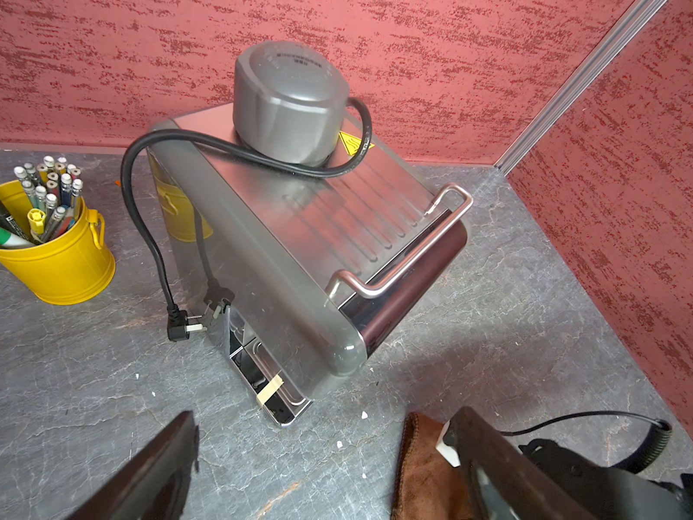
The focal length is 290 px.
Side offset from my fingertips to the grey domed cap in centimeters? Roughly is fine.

2 centimetres left

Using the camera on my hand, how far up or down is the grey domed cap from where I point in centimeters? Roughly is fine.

9 centimetres up

